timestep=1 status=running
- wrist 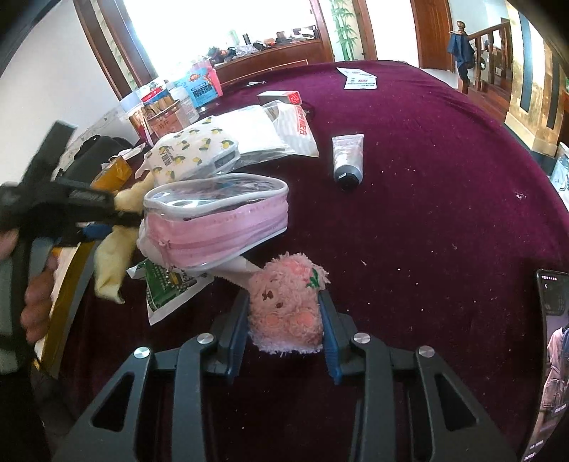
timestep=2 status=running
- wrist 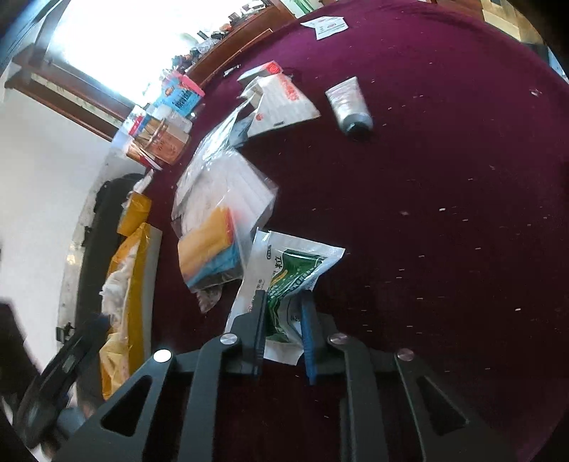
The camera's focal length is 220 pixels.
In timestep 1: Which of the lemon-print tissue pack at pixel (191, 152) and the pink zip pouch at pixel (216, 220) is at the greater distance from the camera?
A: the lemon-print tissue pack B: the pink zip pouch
A: the lemon-print tissue pack
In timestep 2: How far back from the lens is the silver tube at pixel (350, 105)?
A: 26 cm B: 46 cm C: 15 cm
C: 15 cm
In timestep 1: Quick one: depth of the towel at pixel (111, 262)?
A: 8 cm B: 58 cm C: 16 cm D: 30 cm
C: 16 cm
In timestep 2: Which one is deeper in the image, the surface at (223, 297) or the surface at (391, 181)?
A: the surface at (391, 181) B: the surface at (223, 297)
B: the surface at (223, 297)
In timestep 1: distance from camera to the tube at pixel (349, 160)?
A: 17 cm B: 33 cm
A: 17 cm
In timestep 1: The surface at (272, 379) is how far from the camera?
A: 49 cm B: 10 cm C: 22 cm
B: 10 cm
